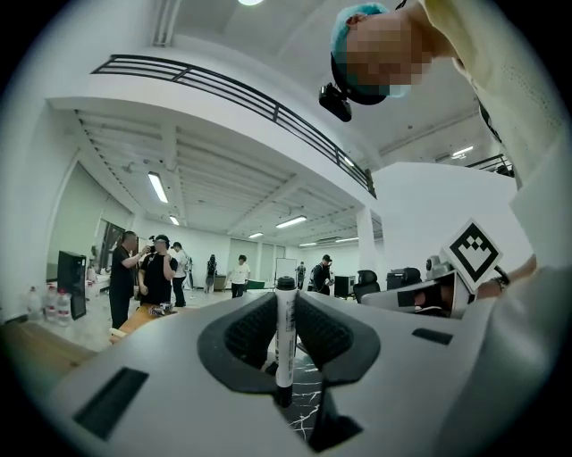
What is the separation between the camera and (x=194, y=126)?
1.019 meters

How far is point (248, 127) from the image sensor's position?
1245 mm

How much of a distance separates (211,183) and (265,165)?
1.275 metres

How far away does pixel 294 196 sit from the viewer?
9.690 ft

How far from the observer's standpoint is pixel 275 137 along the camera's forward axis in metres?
1.442

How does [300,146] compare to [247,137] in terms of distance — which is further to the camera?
[300,146]

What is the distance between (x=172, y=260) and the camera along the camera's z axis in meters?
1.563

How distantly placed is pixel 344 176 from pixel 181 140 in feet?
8.714

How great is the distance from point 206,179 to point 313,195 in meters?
2.228

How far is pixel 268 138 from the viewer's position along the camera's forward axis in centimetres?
137.8

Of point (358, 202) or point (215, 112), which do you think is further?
point (358, 202)

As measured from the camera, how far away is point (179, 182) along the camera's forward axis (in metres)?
2.269

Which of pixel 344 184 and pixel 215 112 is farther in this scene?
pixel 344 184

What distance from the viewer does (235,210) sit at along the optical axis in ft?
12.505

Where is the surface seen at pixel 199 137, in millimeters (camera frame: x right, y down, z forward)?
(-1127, -1183, 1405)

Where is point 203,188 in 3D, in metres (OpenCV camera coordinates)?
(-1.801, -0.854, 2.635)

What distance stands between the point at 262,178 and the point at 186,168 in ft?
4.529
